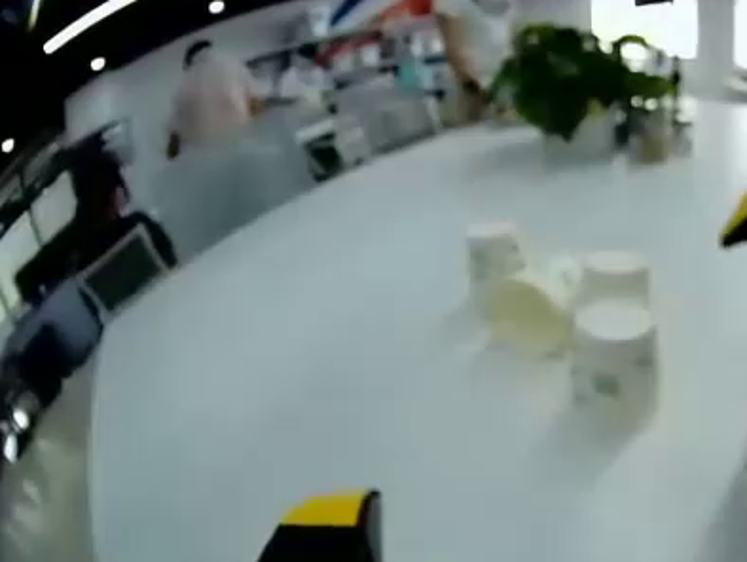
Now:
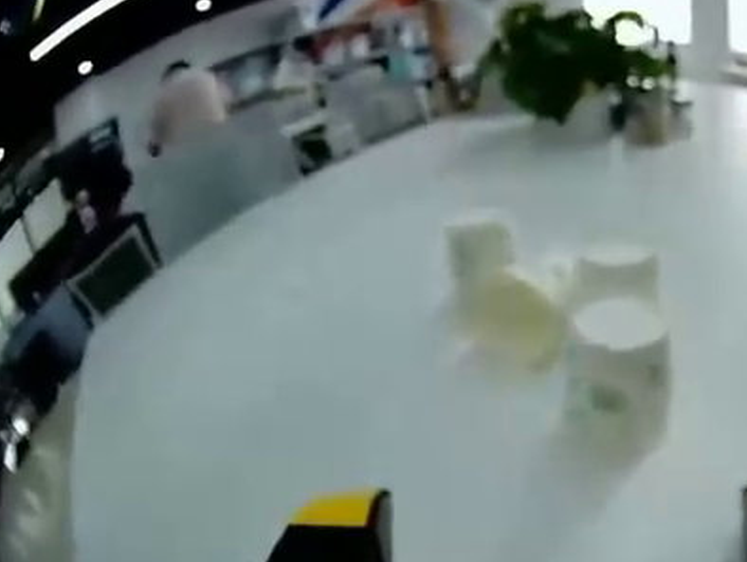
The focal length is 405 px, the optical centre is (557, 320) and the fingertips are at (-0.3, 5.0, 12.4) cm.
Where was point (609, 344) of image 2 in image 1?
[608, 337]
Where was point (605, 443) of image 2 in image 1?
[604, 424]
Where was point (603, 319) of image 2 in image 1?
[603, 317]
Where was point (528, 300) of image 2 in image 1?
[537, 303]
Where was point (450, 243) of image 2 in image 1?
[469, 250]
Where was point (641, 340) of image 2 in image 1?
[633, 333]
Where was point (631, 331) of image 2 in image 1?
[627, 326]
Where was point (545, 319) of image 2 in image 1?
[552, 320]
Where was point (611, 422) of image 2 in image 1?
[608, 406]
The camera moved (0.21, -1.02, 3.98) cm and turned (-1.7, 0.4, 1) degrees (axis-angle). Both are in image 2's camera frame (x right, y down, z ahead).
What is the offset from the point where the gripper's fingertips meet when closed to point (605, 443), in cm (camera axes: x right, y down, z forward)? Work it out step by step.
In image 1: (604, 424)
Lens distortion: small
Corrected for the turn = (604, 424) rotated by (1.7, -0.4, -1) degrees = (603, 410)
Disparity in y = 410 - 443 = -33 px
Pixels from centre = 410 - 320 = 90 px
Depth = (focal length · move down - pixels from centre · move ahead) / disparity = (405 · (-1.02) - 90 · 3.98) / (-33) = (-413.1 - 358.2) / (-33) = -771.3 / (-33) = 23.4 cm
Right of the camera ≈ 2.9 cm
Down from the camera ≈ 7.3 cm
From the fingertips = (right, down, depth) - fingertips = (2.9, 7.3, 23.4) - (-0.3, 5.0, 12.4) = (3.2, 2.3, 11.0) cm
Between the fingers? no
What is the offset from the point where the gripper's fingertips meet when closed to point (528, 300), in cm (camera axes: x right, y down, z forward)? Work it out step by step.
In image 1: (537, 303)
Lens distortion: small
Corrected for the turn = (537, 303) rotated by (1.7, -0.4, -1) degrees = (534, 291)
Disparity in y = 291 - 300 = -9 px, too small to triangulate
Depth by eye ≈ 27.8 cm
Right of the camera = (x - centre x) · depth / focal length = (528 - 557) · 27.8 / 405 = -2.0 cm
Down from the camera = (y - centre y) · depth / focal length = (300 - 320) · 27.8 / 405 = -1.4 cm
From the fingertips = (right, down, depth) - fingertips = (-2.0, -1.4, 27.8) - (-0.3, 5.0, 12.4) = (-1.7, -6.4, 15.4) cm
Between the fingers? no
